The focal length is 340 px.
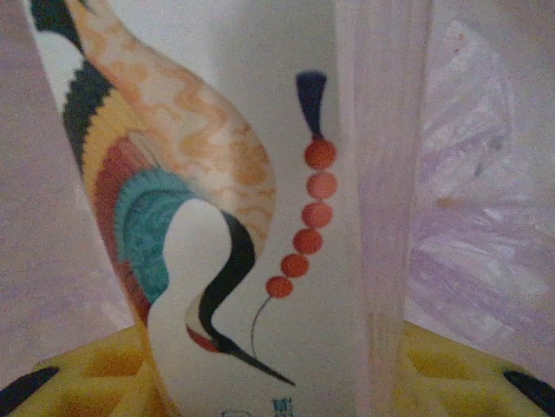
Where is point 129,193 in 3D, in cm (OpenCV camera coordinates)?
(-2.3, -0.2, 5.4)

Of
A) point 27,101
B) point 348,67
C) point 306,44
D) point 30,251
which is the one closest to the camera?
point 306,44

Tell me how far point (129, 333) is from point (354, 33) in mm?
118

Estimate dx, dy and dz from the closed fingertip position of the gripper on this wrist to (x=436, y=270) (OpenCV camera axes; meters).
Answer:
(0.073, -0.005, 0.062)

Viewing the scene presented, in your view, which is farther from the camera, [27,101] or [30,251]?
[30,251]

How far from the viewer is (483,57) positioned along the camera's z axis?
125 mm

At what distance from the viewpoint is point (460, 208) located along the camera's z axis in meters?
0.145

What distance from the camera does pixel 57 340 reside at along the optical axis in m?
0.197

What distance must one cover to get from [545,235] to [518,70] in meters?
0.071

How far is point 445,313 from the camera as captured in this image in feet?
0.529

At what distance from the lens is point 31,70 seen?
145mm

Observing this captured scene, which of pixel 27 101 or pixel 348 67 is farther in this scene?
pixel 27 101

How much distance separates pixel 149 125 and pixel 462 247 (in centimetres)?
14.7

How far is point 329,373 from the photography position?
0.189 feet

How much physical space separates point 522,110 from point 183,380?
0.486ft

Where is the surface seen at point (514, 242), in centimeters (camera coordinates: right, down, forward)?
(10.5, 1.5, 14.8)

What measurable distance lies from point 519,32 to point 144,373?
0.516ft

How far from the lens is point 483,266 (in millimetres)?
153

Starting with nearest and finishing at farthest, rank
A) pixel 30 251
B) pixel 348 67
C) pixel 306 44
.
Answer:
1. pixel 306 44
2. pixel 348 67
3. pixel 30 251

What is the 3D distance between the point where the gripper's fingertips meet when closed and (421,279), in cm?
9.3

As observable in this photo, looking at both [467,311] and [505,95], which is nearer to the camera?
[505,95]

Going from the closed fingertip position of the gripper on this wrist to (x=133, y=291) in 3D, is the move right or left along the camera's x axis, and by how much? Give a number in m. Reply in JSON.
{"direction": "left", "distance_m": 0.026}

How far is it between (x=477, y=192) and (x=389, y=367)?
107mm

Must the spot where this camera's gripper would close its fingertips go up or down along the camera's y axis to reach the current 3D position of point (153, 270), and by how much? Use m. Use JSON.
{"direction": "up", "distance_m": 0.023}

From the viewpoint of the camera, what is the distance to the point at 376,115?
0.133 meters

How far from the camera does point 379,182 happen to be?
142 mm

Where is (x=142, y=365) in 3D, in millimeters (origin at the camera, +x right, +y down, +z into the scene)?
(-25, 30, 64)
